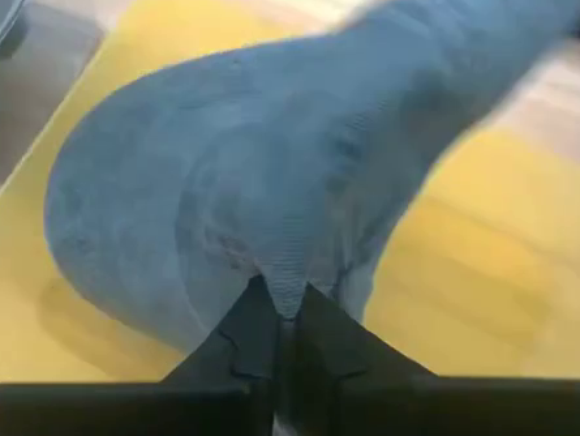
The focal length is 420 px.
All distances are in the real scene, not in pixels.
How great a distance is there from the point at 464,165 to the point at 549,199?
0.158 feet

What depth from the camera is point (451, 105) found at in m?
0.145

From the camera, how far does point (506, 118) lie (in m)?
0.264

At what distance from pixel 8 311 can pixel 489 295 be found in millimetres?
258

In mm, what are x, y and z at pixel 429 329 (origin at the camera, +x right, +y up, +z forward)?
(71, -57, 226)

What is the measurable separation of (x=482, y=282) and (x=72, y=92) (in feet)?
0.853

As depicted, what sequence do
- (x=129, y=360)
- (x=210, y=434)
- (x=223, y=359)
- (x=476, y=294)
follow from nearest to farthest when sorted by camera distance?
(x=210, y=434) → (x=223, y=359) → (x=129, y=360) → (x=476, y=294)

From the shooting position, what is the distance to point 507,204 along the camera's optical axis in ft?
0.795

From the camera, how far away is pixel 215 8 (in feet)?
0.872

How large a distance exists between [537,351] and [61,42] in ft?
1.065

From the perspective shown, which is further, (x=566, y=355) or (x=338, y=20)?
(x=338, y=20)

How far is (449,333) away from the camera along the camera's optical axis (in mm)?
226

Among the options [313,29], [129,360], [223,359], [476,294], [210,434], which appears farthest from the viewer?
[313,29]

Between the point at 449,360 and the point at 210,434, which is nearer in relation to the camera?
the point at 210,434

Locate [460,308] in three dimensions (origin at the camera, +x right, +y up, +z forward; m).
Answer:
(0.087, -0.047, 0.229)

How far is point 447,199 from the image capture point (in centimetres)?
24.0

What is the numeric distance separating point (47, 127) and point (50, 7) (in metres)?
0.087

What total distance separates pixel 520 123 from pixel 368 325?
151 mm

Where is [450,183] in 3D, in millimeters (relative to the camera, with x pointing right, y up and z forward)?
(86, 19, 242)

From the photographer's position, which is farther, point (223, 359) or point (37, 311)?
point (37, 311)

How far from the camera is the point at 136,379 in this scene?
208 millimetres

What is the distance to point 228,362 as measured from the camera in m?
0.062

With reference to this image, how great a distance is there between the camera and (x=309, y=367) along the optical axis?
0.076 m
